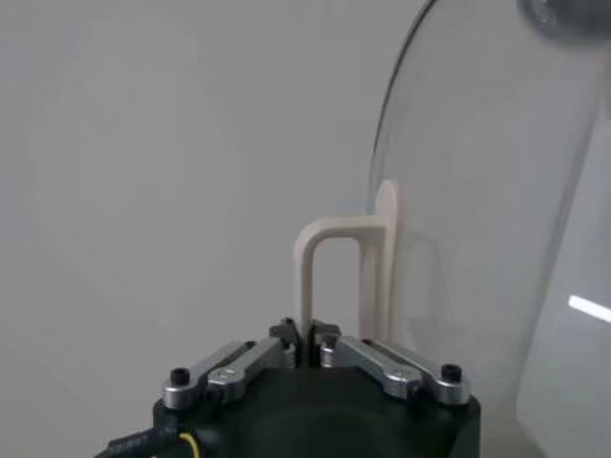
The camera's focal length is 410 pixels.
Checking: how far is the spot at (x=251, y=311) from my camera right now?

54.2cm

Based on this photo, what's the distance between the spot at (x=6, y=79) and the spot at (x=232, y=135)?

28.3cm

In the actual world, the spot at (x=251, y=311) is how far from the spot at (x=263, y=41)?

33.3cm

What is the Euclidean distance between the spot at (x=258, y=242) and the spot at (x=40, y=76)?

33.1cm

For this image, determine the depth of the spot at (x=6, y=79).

47.2cm

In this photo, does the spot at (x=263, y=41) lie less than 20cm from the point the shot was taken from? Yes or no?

no

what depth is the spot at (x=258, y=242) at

52.0cm

